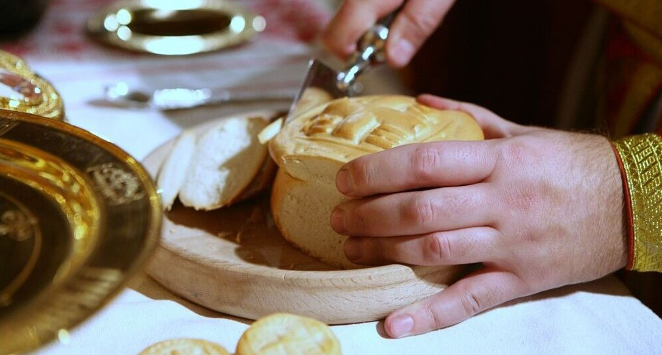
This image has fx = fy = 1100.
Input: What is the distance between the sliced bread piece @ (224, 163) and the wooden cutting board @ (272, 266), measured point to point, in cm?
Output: 10.3 cm
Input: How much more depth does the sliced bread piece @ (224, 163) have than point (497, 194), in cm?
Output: 12.0 cm
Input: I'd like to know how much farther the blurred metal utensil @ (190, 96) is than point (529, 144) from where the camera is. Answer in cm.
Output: 27.5 cm
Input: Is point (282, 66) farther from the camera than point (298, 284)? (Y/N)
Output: Y
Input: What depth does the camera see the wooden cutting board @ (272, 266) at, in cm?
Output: 64.7 cm
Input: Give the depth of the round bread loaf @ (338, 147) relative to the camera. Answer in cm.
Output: 63.7 cm
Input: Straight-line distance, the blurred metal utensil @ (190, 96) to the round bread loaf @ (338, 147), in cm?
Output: 28.5 cm
